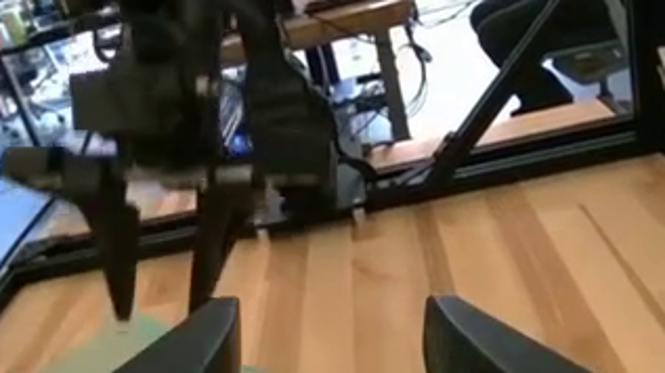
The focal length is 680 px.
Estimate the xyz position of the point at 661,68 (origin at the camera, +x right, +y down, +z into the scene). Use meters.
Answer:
(0.310, -0.112, 0.673)

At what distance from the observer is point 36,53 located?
455.0 cm

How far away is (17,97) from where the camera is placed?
4.600 m

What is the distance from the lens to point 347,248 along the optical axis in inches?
27.00

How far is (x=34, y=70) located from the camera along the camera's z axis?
4586 mm

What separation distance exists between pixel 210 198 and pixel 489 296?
290 mm

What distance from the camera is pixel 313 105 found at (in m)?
0.676

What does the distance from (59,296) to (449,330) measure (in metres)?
0.726

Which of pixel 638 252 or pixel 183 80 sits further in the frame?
pixel 638 252

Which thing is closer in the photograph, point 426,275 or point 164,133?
point 164,133

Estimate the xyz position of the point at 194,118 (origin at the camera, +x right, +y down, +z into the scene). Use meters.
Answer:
(-0.071, -0.035, 0.344)

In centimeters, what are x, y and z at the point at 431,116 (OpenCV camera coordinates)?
(39.7, -28.6, 285.2)

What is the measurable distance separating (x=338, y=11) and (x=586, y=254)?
60.04 inches

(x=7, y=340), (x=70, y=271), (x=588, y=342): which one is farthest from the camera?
(x=70, y=271)

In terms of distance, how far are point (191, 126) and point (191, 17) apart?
0.056 m

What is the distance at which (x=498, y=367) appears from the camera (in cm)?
7.9

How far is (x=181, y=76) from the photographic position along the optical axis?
318 mm

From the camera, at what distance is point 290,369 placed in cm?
52.7

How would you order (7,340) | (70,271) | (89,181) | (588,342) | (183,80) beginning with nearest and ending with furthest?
(183,80) < (89,181) < (588,342) < (7,340) < (70,271)

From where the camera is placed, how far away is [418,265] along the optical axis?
62.6 centimetres

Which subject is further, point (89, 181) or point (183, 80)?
point (89, 181)

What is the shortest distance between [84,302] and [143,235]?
12.8 cm
